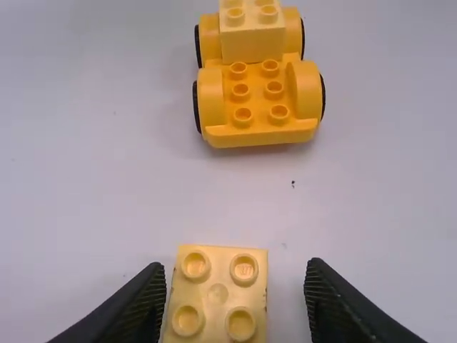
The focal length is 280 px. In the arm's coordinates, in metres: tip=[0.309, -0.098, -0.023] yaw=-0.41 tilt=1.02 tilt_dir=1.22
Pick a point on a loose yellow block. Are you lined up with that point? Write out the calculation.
Loose yellow block: at (218, 293)
Going straight down, the gripper lands at: (236, 275)
Gap right in the picture ≈ -0.005 m
Gap up in the picture ≈ -0.006 m
Picture right, in the arm's axes = (cos(yaw), sin(yaw)) = (cos(-0.41), sin(-0.41)) = (0.917, -0.399)
Picture up, in the arm's axes = (-sin(yaw), cos(yaw)) = (0.399, 0.917)
Move = gap right * picture right + gap up * picture up = -0.005 * (0.917, -0.399) + (-0.006) * (0.399, 0.917) = (-0.007, -0.004) m
New position = tip + move = (0.309, -0.098) + (-0.007, -0.004) = (0.302, -0.102) m
Length of the move = sqrt((-0.007)^2 + (-0.004)^2) = 0.008 m
Lined up (within 0.02 m)? 0.008 < 0.02, so yes
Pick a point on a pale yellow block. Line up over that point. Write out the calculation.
Pale yellow block: at (251, 36)
Going straight down, the gripper lands at: (236, 275)
Gap right in the picture ≈ 0.012 m
Gap up in the picture ≈ 0.106 m
Picture right, in the arm's axes = (cos(yaw), sin(yaw)) = (cos(-0.41), sin(-0.41)) = (0.917, -0.399)
Picture up, in the arm's axes = (-sin(yaw), cos(yaw)) = (0.399, 0.917)
Move = gap right * picture right + gap up * picture up = 0.012 * (0.917, -0.399) + 0.106 * (0.399, 0.917) = (0.053, 0.092) m
New position = tip + move = (0.309, -0.098) + (0.053, 0.092) = (0.362, -0.006) m
Length of the move = sqrt(0.053^2 + 0.092^2) = 0.106 m
Lined up before moving (within 0.02 m)? 0.106 >= 0.02, so no
